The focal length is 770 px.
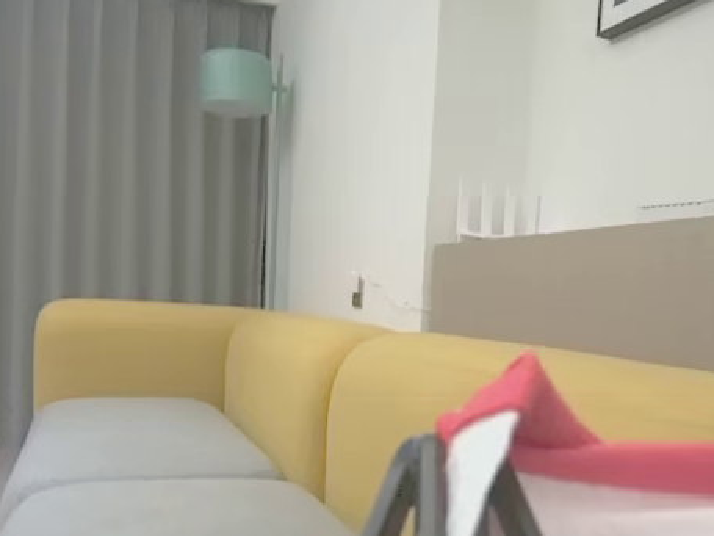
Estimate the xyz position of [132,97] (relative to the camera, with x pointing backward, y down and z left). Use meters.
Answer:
(-3.744, -0.750, 0.999)

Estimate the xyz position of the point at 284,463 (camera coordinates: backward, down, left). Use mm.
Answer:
(-1853, 476, 177)

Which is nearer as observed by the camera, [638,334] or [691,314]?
[691,314]

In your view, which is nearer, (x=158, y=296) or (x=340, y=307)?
(x=340, y=307)

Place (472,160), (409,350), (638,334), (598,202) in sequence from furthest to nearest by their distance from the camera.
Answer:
(472,160) → (598,202) → (409,350) → (638,334)

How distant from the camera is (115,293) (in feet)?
12.03

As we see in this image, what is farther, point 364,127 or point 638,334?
point 364,127

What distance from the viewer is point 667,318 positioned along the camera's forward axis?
3.640ft

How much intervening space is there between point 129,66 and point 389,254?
2.06 m

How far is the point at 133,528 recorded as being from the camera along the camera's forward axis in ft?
3.82

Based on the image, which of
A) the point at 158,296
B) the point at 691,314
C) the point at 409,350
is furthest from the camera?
the point at 158,296

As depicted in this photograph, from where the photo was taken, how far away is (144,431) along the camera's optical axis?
2047 millimetres

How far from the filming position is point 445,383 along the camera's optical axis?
1129mm

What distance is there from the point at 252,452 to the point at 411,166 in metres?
0.86

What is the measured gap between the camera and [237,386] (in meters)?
2.53

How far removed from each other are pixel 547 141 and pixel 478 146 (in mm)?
176

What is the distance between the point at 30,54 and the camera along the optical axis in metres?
3.61

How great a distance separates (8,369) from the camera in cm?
349.7

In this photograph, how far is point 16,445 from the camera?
3.44 m

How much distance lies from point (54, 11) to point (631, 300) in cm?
320.9

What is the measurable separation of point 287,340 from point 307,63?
5.251 ft

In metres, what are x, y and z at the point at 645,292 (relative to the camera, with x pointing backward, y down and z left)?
(-1.169, 0.035, -0.453)

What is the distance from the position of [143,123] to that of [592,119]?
248.0 cm
